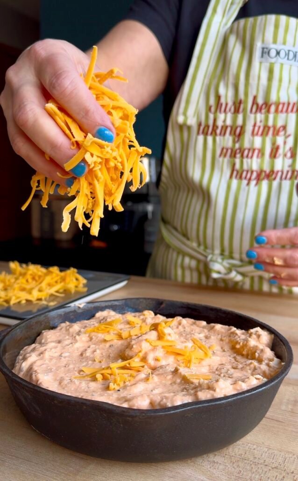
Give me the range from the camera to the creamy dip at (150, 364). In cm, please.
The camera is 60 cm from the creamy dip at (150, 364).

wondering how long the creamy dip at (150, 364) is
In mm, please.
That's around 225 mm.

